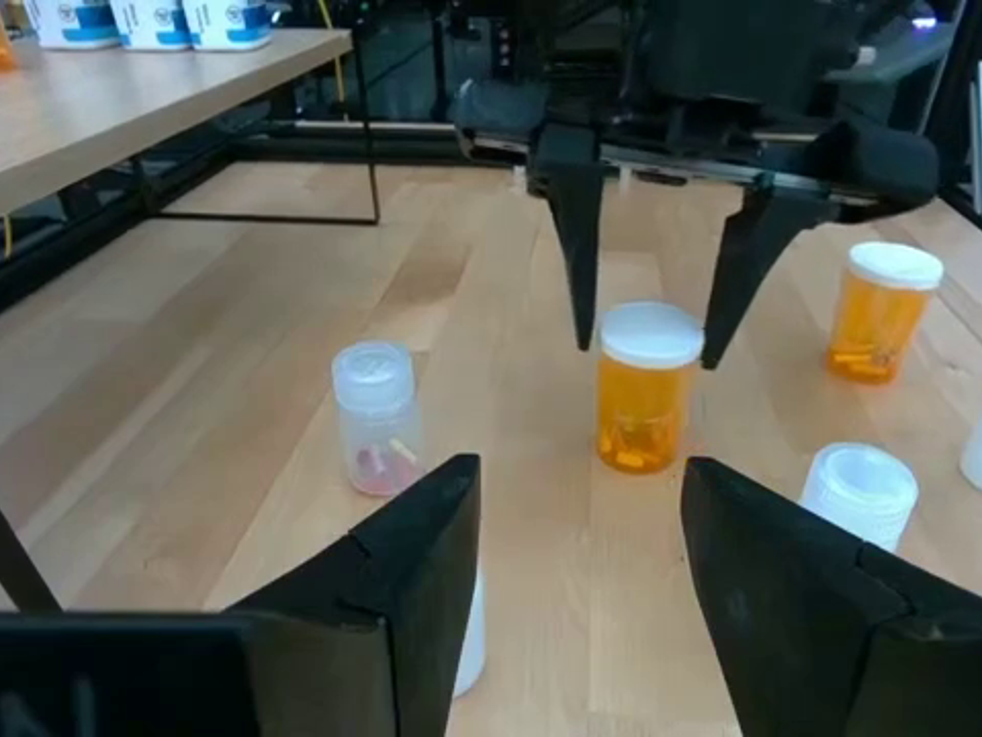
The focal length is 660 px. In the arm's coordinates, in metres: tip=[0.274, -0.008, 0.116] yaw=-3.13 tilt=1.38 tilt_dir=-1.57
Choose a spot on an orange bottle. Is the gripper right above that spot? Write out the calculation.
Orange bottle: pixel (895, 273)
Spot straight below the gripper: below the picture
Gap right in the picture ≈ 0.178 m
Gap up in the picture ≈ 0.229 m
Picture right, in the arm's axes = (cos(yaw), sin(yaw)) = (cos(-3.13), sin(-3.13)) = (-1.000, -0.012)
Picture up, in the arm's axes = (-sin(yaw), cos(yaw)) = (0.012, -1.000)
Move = gap right × picture right + gap up × picture up = 0.178 × (-1.000, -0.012) + 0.229 × (0.012, -1.000) = (-0.175, -0.231) m
Target = tip + move = (0.274, -0.008) + (-0.175, -0.231) = (0.099, -0.239) m
Distance to move = √((-0.175)² + (-0.231)²) = 0.290 m
Lined up (within 0.02 m)? 0.290 ≥ 0.02, so no
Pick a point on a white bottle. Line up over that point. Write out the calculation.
White bottle: pixel (217, 33)
Spot straight below the gripper: below the picture
Gap right in the picture ≈ -0.193 m
Gap up in the picture ≈ 0.347 m
Picture right, in the arm's axes = (cos(yaw), sin(yaw)) = (cos(-3.13), sin(-3.13)) = (-1.000, -0.012)
Picture up, in the arm's axes = (-sin(yaw), cos(yaw)) = (0.012, -1.000)
Move = gap right × picture right + gap up × picture up = -0.193 × (-1.000, -0.012) + 0.347 × (0.012, -1.000) = (0.197, -0.345) m
Target = tip + move = (0.274, -0.008) + (0.197, -0.345) = (0.471, -0.353) m
Distance to move = √(0.197² + (-0.345)²) = 0.397 m
Lined up before moving (within 0.02 m)? 0.397 ≥ 0.02, so no
